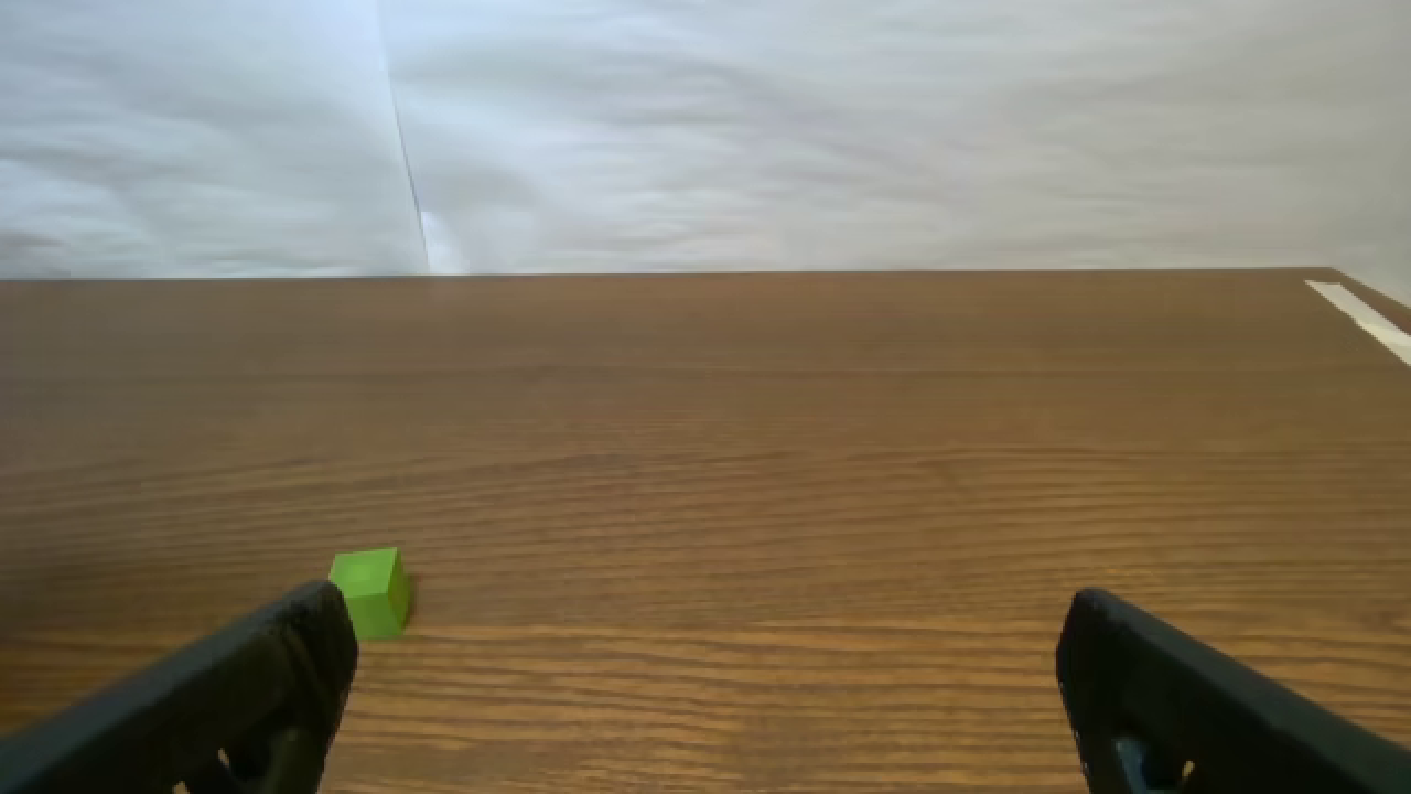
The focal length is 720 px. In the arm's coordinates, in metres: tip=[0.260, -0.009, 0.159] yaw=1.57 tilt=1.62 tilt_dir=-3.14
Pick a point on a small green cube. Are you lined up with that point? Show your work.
Small green cube: at (369, 576)
Where the gripper would land, going straight down: below the picture
Error right in the picture ≈ -0.152 m
Error up in the picture ≈ 0.139 m
Picture right, in the arm's axes = (cos(yaw), sin(yaw)) = (cos(1.57), sin(1.57)) = (0.001, 1.000)
Picture up, in the arm's axes = (-sin(yaw), cos(yaw)) = (-1.000, 0.001)
Move = error right * picture right + error up * picture up = -0.152 * (0.001, 1.000) + 0.139 * (-1.000, 0.001) = (-0.139, -0.152) m
Goal = tip + move = (0.260, -0.009) + (-0.139, -0.152) = (0.121, -0.161) m
Length of the move = sqrt((-0.139)^2 + (-0.152)^2) = 0.206 m
Lined up (within 0.02 m)? 0.206 >= 0.02, so no
